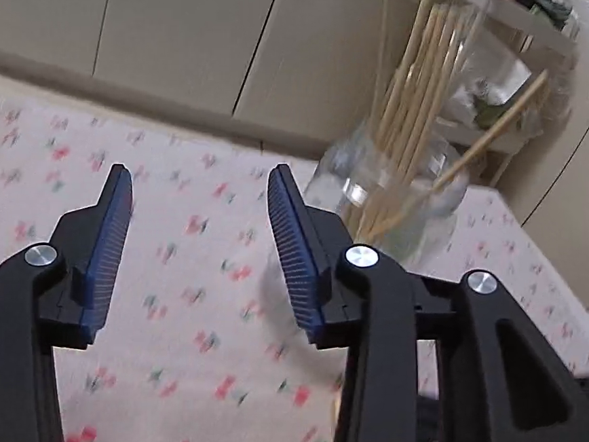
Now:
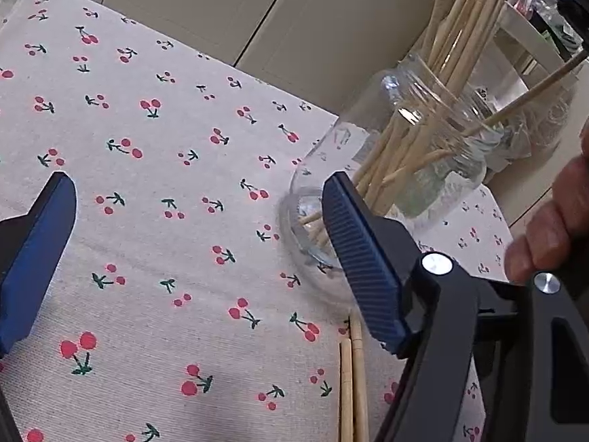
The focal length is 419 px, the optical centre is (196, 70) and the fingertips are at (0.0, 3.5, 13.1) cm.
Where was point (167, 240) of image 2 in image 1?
[154, 336]
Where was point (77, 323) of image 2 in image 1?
[77, 421]
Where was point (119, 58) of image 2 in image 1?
[91, 166]
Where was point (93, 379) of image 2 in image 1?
out of view
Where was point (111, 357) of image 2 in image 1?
out of view
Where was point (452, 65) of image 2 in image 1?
[415, 113]
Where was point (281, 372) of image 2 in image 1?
[272, 437]
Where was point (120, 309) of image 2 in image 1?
[114, 405]
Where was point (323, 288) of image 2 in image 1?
[311, 353]
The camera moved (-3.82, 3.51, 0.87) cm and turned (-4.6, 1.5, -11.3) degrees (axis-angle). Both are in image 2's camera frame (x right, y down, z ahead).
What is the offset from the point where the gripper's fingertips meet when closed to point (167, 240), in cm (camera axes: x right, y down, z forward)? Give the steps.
Same point in image 1: (154, 336)
Lens distortion: too large to triangulate
Depth by eye: about 18.0 cm
Right of the camera: about -1.3 cm
Down from the camera: about 7.8 cm
Offset = (right, down, depth) - fingertips = (-1.3, 7.8, 18.0) - (0.0, 3.5, 13.1) = (-1.3, 4.3, 4.9) cm
Between the fingers? no
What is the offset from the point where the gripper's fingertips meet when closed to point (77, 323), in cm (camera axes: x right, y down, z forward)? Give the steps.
Same point in image 1: (77, 421)
Lens distortion: too large to triangulate
Depth by eye: about 12.8 cm
Right of the camera: about -4.4 cm
Down from the camera: about 9.2 cm
Offset = (right, down, depth) - fingertips = (-4.4, 9.2, 12.8) - (0.0, 3.5, 13.1) = (-4.4, 5.7, -0.3) cm
Between the fingers? no
